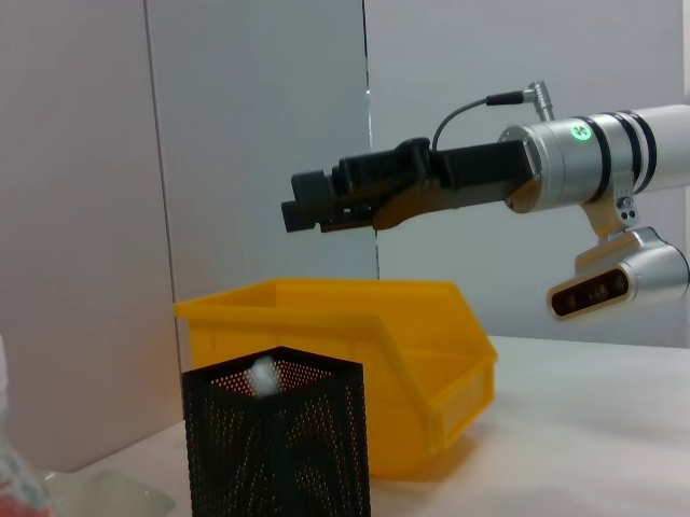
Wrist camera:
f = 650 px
Q1. which one is more distant the point at column 26, row 32 or the point at column 330, row 488
A1. the point at column 26, row 32

Q2. Tell which is farther away: the point at column 388, row 441 or the point at column 162, row 269.
A2. the point at column 162, row 269

Q3. Could you figure out which of the point at column 31, row 354 and the point at column 624, row 153 is farther away?
A3. the point at column 31, row 354

